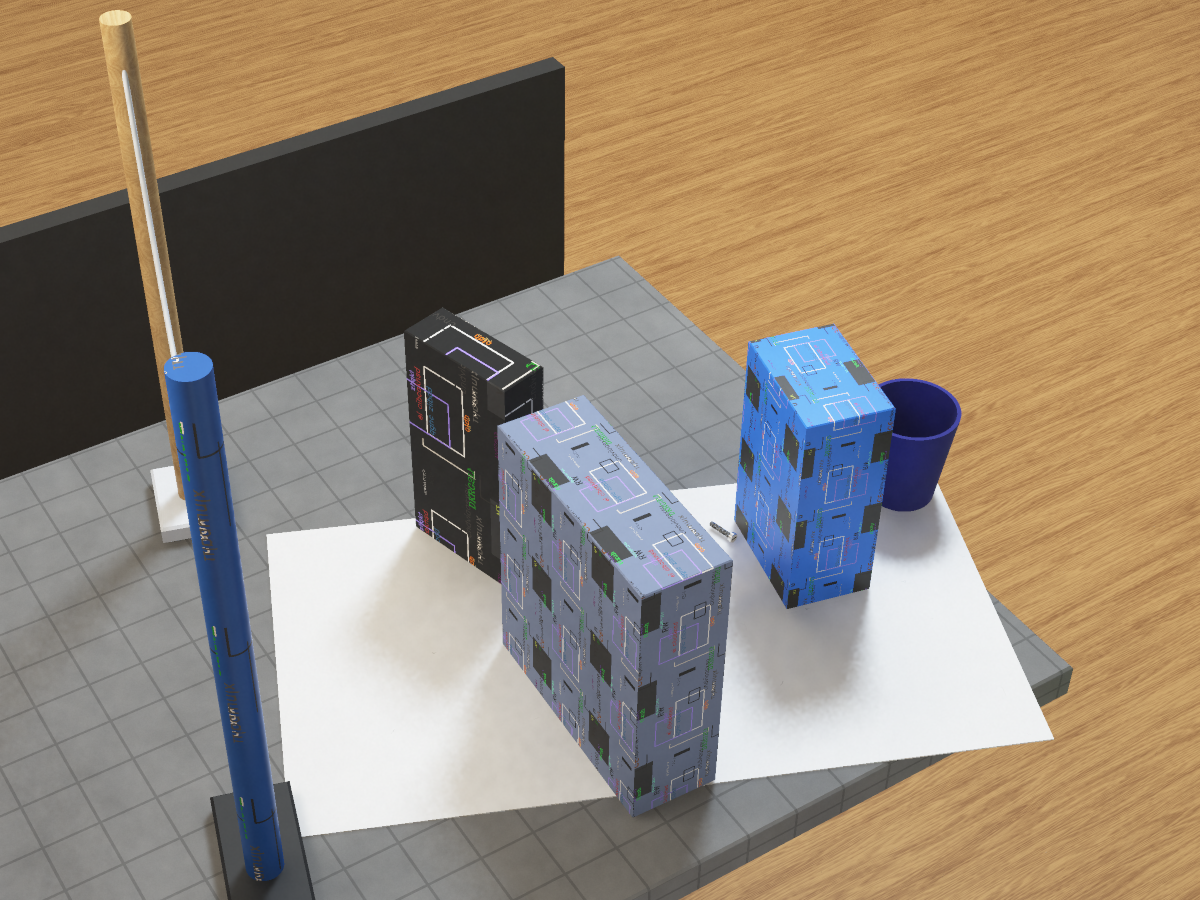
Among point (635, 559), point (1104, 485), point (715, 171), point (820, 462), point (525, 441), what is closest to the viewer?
point (635, 559)

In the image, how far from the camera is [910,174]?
3.325 metres

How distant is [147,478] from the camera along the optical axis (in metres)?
1.493

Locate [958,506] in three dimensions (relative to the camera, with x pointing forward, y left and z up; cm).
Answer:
(270.7, -48.7, -7.7)

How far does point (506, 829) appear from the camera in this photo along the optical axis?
4.102 ft

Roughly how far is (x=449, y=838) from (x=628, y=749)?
12.8 cm

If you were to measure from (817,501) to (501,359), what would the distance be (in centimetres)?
23.2

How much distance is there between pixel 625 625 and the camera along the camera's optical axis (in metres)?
1.162

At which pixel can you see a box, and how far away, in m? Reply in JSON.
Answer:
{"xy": [812, 464], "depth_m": 1.312}

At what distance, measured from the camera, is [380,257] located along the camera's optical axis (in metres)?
1.716

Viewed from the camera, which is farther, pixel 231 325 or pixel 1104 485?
pixel 1104 485

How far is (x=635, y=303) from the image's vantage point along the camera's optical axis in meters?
1.668

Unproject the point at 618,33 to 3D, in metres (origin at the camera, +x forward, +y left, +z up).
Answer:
(3.667, -0.034, 0.767)

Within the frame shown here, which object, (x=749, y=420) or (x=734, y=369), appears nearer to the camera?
(x=749, y=420)

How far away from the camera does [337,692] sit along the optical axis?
133.3 cm

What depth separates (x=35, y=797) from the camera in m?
1.264

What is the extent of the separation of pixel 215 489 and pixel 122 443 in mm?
557

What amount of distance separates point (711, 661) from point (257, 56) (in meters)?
2.617
